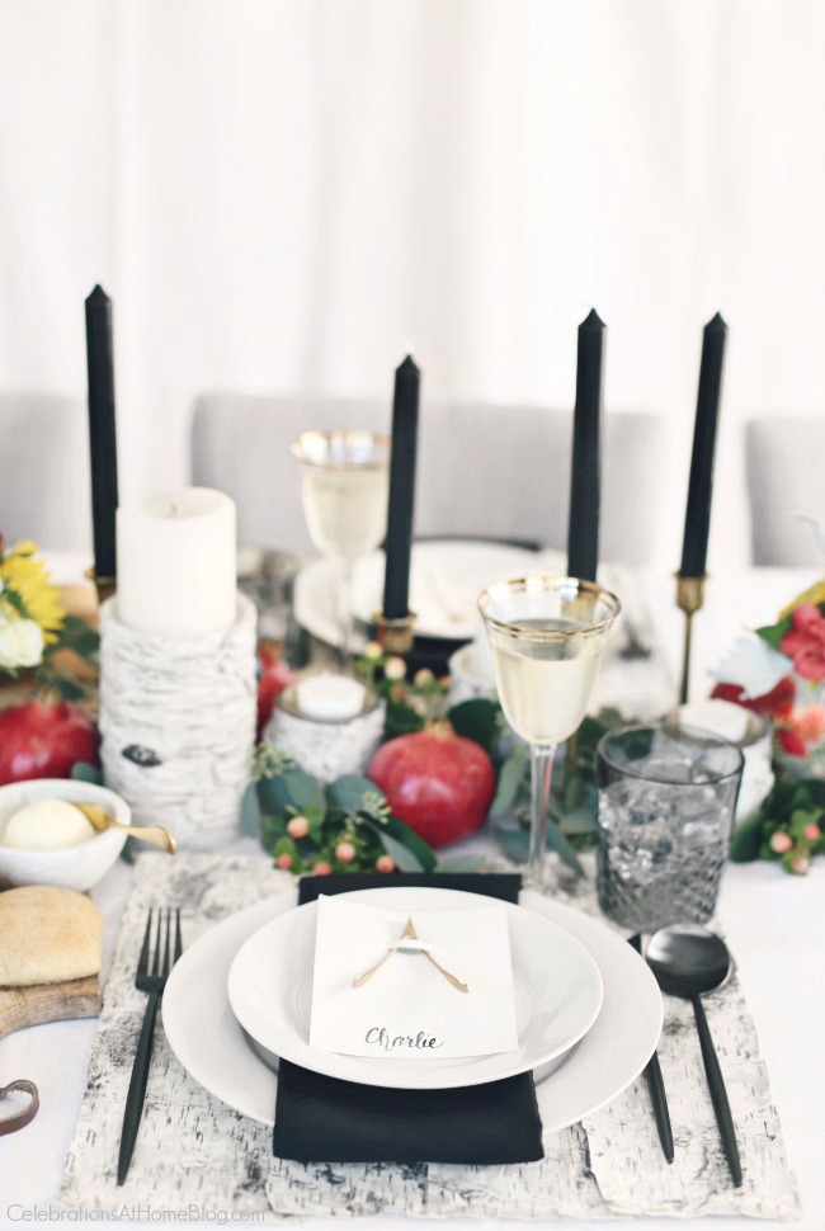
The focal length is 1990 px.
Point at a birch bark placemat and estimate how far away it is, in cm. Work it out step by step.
Position in the image: (543, 1189)
Edge pixels: (92, 1073), (787, 1169)
Size in the image = sqrt((787 - 92)^2 + (1169 - 1073)^2) = 702 px
Real size ≈ 37.8 cm
Depth = focal length * real size / size in the image = 1990 * 37.8 / 702 = 107.2 cm
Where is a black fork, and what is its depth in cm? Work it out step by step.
Position in the image: (154, 986)
Edge pixels: (121, 1182), (166, 910)
Size in the image = sqrt((166 - 121)^2 + (1182 - 910)^2) = 276 px
Real size ≈ 16.4 cm
Depth = focal length * real size / size in the image = 1990 * 16.4 / 276 = 118.2 cm
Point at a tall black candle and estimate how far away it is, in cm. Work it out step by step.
Position in the image: (102, 430)
Edge pixels: (97, 288), (104, 575)
Size in the image = sqrt((104 - 97)^2 + (575 - 288)^2) = 287 px
Real size ≈ 20.2 cm
Depth = focal length * real size / size in the image = 1990 * 20.2 / 287 = 140.1 cm
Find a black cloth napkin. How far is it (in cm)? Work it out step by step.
Position in the image: (405, 1112)
Edge pixels: (402, 1160), (415, 876)
Size in the image = sqrt((415 - 402)^2 + (1160 - 876)^2) = 284 px
Real size ≈ 15.2 cm
Depth = focal length * real size / size in the image = 1990 * 15.2 / 284 = 106.5 cm
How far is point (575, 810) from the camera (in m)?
1.393
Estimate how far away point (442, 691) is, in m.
1.505
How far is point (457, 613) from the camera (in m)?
1.719
